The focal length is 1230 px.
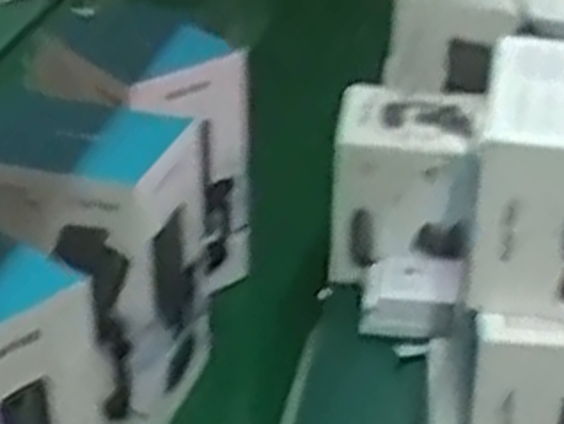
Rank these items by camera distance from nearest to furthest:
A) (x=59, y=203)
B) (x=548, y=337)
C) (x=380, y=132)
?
(x=548, y=337) < (x=59, y=203) < (x=380, y=132)

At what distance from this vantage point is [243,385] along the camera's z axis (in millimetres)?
1107

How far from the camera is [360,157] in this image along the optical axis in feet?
3.524

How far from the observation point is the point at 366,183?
3.573 feet

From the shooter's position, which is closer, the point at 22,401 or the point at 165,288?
the point at 22,401

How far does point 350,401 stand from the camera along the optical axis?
1022mm

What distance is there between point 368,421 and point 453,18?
38.4 cm

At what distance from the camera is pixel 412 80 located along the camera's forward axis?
1.200 meters

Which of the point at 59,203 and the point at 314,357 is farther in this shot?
the point at 314,357

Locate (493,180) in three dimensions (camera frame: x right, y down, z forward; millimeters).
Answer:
(118, -18, 679)

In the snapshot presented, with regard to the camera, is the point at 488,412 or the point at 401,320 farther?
the point at 401,320

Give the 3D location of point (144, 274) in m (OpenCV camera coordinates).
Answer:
(-0.101, 0.046, 0.918)

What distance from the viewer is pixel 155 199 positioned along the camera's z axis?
923 millimetres

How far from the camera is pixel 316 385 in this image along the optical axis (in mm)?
1062

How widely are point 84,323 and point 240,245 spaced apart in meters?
0.372

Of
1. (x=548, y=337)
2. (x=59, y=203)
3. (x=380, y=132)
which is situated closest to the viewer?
(x=548, y=337)

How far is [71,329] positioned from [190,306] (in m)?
0.250

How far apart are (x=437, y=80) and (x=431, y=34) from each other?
2.01 inches

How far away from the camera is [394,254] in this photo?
110.7cm

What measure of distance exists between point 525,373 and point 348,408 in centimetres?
31.4

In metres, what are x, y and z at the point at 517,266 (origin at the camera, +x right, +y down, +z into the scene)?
(0.136, 0.032, 0.707)

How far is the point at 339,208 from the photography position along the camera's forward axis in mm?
1124

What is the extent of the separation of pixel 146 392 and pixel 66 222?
167 mm
